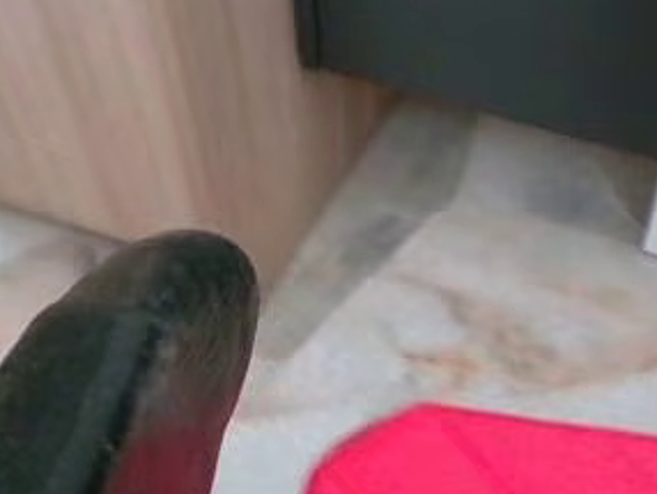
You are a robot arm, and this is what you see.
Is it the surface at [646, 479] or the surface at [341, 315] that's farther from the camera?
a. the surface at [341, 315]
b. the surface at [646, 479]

a. the surface at [341, 315]

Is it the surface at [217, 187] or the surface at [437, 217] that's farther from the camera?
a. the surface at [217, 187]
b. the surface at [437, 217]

b. the surface at [437, 217]

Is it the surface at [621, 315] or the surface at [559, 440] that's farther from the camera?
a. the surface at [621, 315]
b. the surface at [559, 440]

a. the surface at [621, 315]

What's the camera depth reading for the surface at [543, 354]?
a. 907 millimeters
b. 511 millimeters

a. 907 millimeters

